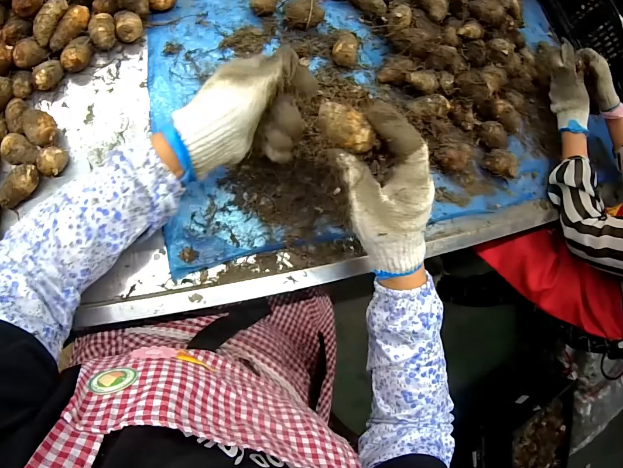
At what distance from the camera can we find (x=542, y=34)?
26.95 inches

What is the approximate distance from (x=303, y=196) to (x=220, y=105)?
0.155 m

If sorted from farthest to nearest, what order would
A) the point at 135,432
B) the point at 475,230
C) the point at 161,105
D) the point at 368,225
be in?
the point at 475,230, the point at 161,105, the point at 368,225, the point at 135,432

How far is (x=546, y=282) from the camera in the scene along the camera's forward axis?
619mm

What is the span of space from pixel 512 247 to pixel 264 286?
1.743 ft

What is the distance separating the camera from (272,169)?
395 millimetres

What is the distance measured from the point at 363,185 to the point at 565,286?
599 mm

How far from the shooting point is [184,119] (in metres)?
0.262

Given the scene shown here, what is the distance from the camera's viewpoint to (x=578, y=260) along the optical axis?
1.905 ft

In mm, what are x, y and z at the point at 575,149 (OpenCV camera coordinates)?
(464, -143, 490)

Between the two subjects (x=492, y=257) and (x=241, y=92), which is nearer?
(x=241, y=92)

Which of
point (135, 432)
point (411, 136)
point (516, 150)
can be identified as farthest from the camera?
point (516, 150)

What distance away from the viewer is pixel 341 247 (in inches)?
16.41

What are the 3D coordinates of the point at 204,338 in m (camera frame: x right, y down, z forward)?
(-0.122, 0.122, 0.393)

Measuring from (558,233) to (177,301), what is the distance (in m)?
0.698

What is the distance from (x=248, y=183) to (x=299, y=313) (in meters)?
0.284

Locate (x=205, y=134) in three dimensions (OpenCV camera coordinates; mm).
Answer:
(-81, -78, 266)

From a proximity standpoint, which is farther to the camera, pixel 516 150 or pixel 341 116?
pixel 516 150

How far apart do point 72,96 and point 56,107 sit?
0.083 feet

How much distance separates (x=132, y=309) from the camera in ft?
1.066

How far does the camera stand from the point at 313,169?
1.312 feet

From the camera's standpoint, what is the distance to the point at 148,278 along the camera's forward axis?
35.2cm

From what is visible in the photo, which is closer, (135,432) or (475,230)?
(135,432)
